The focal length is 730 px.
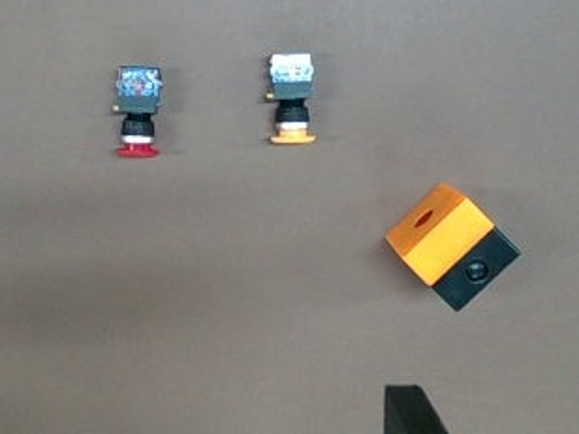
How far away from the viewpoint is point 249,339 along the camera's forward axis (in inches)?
27.16

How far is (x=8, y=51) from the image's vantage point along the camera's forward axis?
24.18 inches

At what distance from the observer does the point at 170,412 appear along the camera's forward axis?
70.1 cm

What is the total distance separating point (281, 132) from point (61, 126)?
19.7 centimetres

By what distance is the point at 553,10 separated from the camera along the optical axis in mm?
640

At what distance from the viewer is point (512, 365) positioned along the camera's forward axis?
0.713 meters

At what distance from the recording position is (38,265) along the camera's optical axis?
65.9 cm

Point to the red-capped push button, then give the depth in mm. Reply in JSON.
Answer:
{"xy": [138, 109], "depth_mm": 606}

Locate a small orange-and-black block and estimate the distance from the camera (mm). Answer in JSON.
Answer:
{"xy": [452, 247], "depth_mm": 601}

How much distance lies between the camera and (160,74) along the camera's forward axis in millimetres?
610

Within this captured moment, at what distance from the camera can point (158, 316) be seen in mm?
679

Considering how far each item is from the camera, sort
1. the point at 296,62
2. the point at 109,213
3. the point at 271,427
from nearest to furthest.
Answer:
1. the point at 296,62
2. the point at 109,213
3. the point at 271,427

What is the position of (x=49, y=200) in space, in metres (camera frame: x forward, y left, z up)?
(0.647, 0.218, 0.015)

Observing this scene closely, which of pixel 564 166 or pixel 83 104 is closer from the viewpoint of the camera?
pixel 83 104

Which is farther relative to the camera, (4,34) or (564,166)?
(564,166)

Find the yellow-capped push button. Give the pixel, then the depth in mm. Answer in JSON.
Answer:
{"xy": [294, 98], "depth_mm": 614}

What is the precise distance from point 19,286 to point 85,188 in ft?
0.367

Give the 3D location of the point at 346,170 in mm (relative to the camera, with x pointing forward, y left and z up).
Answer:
(660, -50, 43)

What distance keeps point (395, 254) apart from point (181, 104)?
0.237 meters

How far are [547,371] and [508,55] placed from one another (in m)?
0.295
